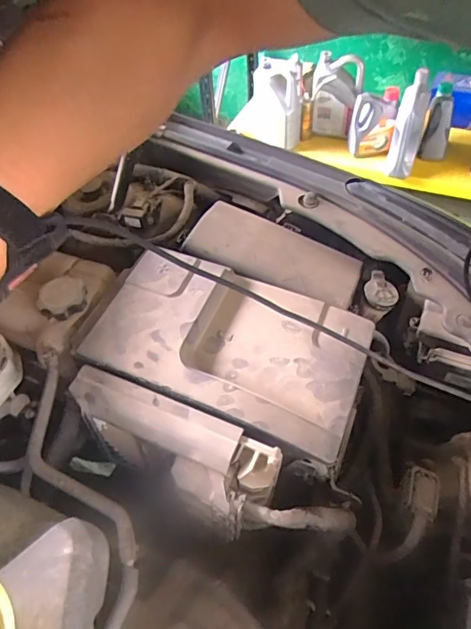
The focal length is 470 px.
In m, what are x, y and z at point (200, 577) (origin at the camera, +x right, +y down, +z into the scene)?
(-0.036, 0.273, 0.490)

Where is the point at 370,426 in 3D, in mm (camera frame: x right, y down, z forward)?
(206, 171, 719)

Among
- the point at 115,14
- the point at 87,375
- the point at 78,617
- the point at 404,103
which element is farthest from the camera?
the point at 404,103

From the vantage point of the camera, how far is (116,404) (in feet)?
1.73

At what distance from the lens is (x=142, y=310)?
1.948 ft

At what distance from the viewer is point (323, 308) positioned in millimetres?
620

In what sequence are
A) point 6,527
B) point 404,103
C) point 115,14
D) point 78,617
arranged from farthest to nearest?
1. point 404,103
2. point 6,527
3. point 78,617
4. point 115,14

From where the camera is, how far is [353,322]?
607 mm

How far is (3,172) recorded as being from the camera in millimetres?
220

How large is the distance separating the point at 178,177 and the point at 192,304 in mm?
281

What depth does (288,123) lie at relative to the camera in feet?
5.97

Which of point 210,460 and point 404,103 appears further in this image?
point 404,103

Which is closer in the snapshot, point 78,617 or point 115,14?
point 115,14

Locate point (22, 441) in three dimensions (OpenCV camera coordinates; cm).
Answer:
(-33.5, 20.0, 74.2)

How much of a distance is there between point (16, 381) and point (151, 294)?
0.21 m

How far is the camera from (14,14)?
0.60 m

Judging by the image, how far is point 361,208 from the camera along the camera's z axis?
732 mm

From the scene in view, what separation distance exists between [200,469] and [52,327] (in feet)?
0.85

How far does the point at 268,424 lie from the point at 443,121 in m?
1.54

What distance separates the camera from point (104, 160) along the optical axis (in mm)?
264

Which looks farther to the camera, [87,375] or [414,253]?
[414,253]

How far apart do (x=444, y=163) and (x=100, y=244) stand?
57.57 inches

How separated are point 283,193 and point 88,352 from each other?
1.289 feet
